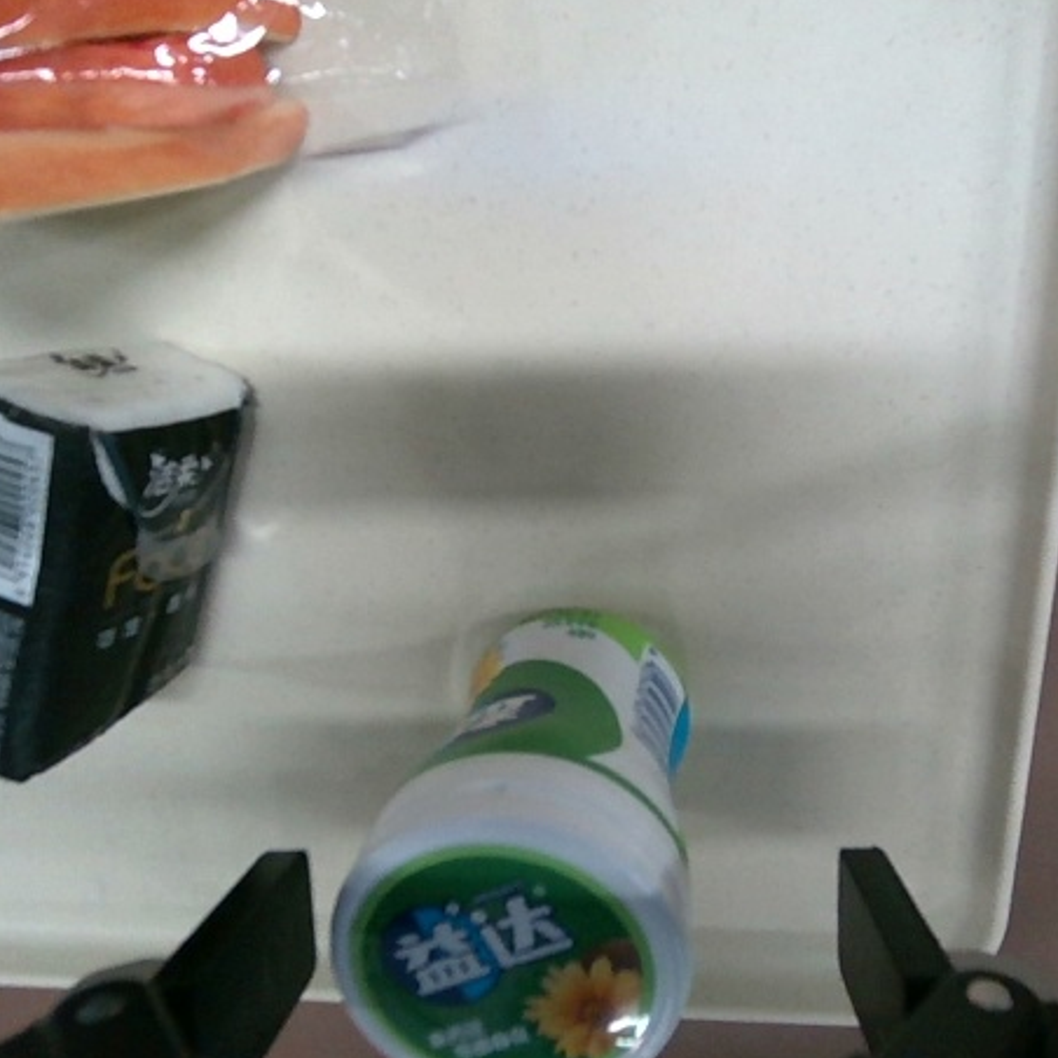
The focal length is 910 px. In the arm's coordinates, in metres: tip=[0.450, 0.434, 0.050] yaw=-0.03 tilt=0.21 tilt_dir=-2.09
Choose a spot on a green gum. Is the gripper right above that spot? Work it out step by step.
Green gum: at (518, 935)
Spot straight below the gripper: (583, 858)
Gap right in the image ≈ -0.004 m
Gap up in the image ≈ 0.007 m, ignoring height (the point only appears below the landing spot because of the viewpoint)
Image right, in the arm's axes = (cos(yaw), sin(yaw)) = (cos(-0.03), sin(-0.03)) = (1.000, -0.030)
Image up, in the arm's axes = (-sin(yaw), cos(yaw)) = (0.030, 1.000)
Move = gap right · image right + gap up · image up = -0.004 · (1.000, -0.030) + 0.007 · (0.030, 1.000) = (-0.004, 0.007) m
Target = tip + move = (0.450, 0.434) + (-0.004, 0.007) = (0.446, 0.441) m
Length of the move = √((-0.004)² + 0.007²) = 0.008 m
Lined up (within 0.02 m)? 0.008 < 0.02, so yes
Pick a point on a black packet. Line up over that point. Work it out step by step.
Black packet: at (71, 560)
Spot straight below the gripper: (583, 858)
Gap right in the image ≈ -0.086 m
Gap up in the image ≈ 0.051 m
Image right, in the arm's axes = (cos(yaw), sin(yaw)) = (cos(-0.03), sin(-0.03)) = (1.000, -0.030)
Image up, in the arm's axes = (-sin(yaw), cos(yaw)) = (0.030, 1.000)
Move = gap right · image right + gap up · image up = -0.086 · (1.000, -0.030) + 0.051 · (0.030, 1.000) = (-0.084, 0.054) m
Target = tip + move = (0.450, 0.434) + (-0.084, 0.054) = (0.366, 0.488) m
Length of the move = √((-0.084)² + 0.054²) = 0.100 m
Lined up to begin with (within 0.02 m)? 0.100 ≥ 0.02, so no
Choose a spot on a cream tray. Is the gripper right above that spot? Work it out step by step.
Cream tray: at (820, 338)
Spot straight below the gripper: (583, 858)
Gap right in the image ≈ 0.043 m
Gap up in the image ≈ 0.082 m
Image right, in the arm's axes = (cos(yaw), sin(yaw)) = (cos(-0.03), sin(-0.03)) = (1.000, -0.030)
Image up, in the arm's axes = (-sin(yaw), cos(yaw)) = (0.030, 1.000)
Move = gap right · image right + gap up · image up = 0.043 · (1.000, -0.030) + 0.082 · (0.030, 1.000) = (0.045, 0.081) m
Target = tip + move = (0.450, 0.434) + (0.045, 0.081) = (0.495, 0.515) m
Length of the move = √(0.045² + 0.081²) = 0.093 m
Lined up (within 0.02 m)? 0.093 ≥ 0.02, so no
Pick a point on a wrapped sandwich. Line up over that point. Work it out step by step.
Wrapped sandwich: at (90, 92)
Spot straight below the gripper: (583, 858)
Gap right in the image ≈ -0.070 m
Gap up in the image ≈ 0.124 m
Image right, in the arm's axes = (cos(yaw), sin(yaw)) = (cos(-0.03), sin(-0.03)) = (1.000, -0.030)
Image up, in the arm's axes = (-sin(yaw), cos(yaw)) = (0.030, 1.000)
Move = gap right · image right + gap up · image up = -0.070 · (1.000, -0.030) + 0.124 · (0.030, 1.000) = (-0.066, 0.126) m
Target = tip + move = (0.450, 0.434) + (-0.066, 0.126) = (0.384, 0.560) m
Length of the move = √((-0.066)² + 0.126²) = 0.142 m
Lined up to begin with (within 0.02 m)? 0.142 ≥ 0.02, so no
